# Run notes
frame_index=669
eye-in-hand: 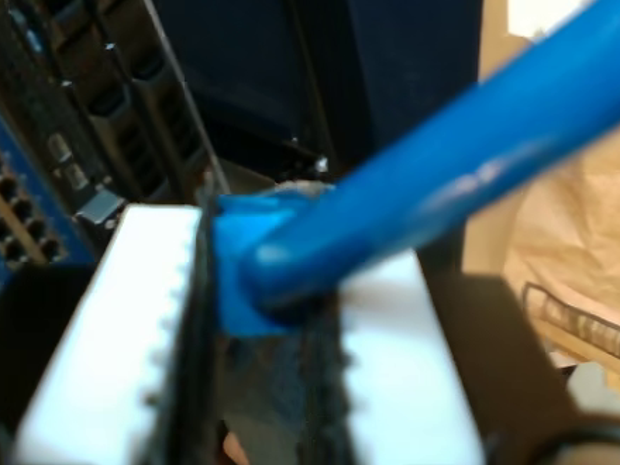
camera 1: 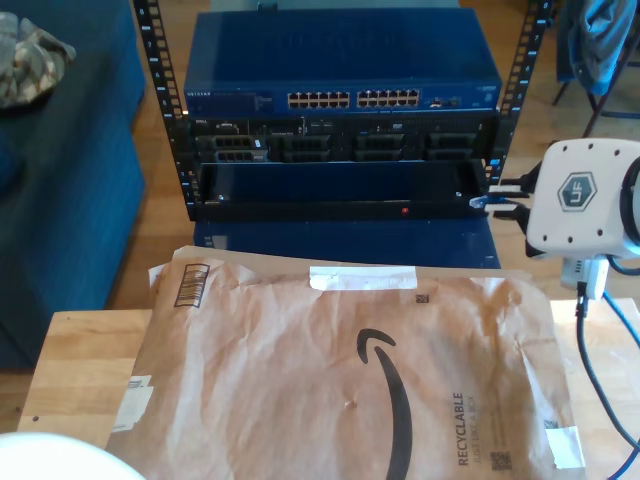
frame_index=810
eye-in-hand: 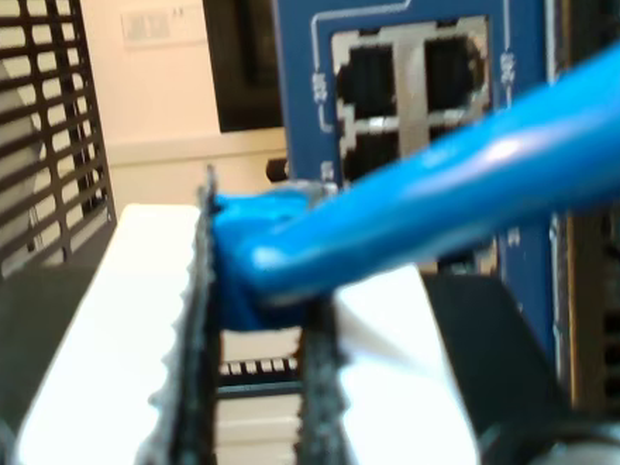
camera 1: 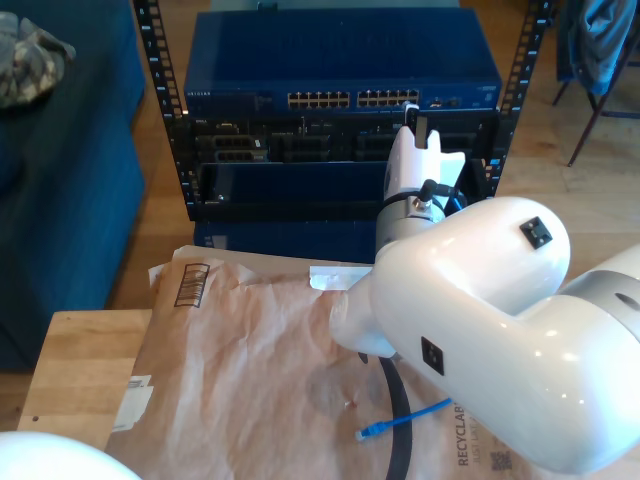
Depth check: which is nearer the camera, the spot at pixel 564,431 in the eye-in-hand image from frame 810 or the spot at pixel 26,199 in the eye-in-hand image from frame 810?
the spot at pixel 564,431 in the eye-in-hand image from frame 810
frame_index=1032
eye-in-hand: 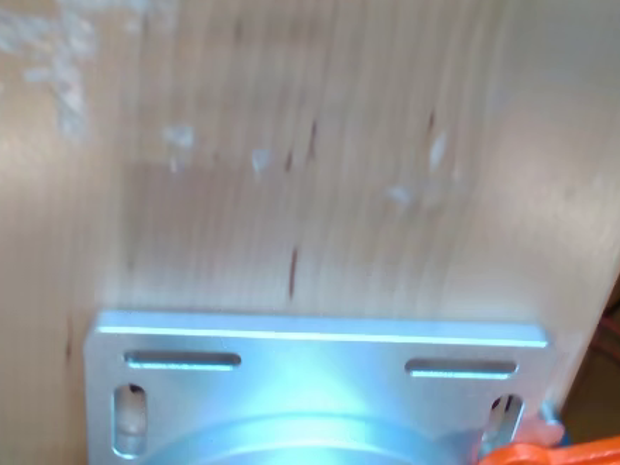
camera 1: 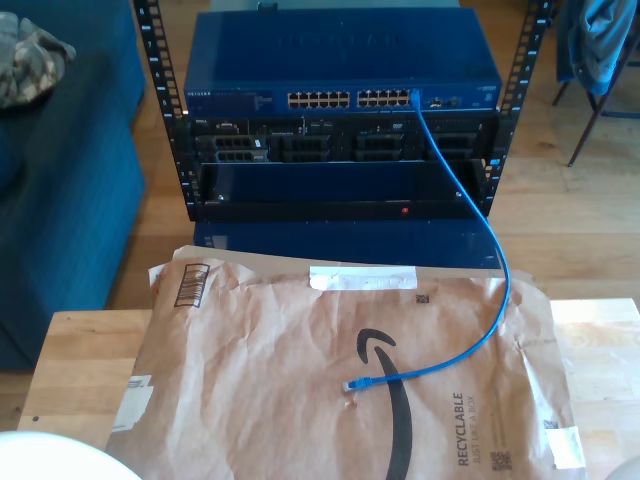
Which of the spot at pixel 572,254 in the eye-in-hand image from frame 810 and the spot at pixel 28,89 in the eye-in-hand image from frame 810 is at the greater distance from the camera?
the spot at pixel 28,89 in the eye-in-hand image from frame 810
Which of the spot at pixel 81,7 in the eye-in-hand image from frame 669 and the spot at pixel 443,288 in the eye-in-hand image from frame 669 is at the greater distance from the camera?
the spot at pixel 81,7 in the eye-in-hand image from frame 669
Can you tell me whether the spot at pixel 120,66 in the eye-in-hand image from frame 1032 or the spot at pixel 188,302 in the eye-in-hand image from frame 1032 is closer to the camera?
the spot at pixel 120,66 in the eye-in-hand image from frame 1032
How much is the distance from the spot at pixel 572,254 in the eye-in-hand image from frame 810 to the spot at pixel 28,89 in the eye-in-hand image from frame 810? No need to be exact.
347 mm
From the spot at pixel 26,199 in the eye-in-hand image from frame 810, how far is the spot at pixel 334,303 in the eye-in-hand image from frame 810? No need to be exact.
358 mm
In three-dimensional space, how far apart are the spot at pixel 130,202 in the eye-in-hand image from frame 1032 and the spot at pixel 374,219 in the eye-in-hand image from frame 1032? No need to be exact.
59 mm
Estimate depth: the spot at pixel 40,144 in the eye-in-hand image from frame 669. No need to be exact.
382 mm
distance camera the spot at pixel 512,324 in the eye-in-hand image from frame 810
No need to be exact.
88 mm
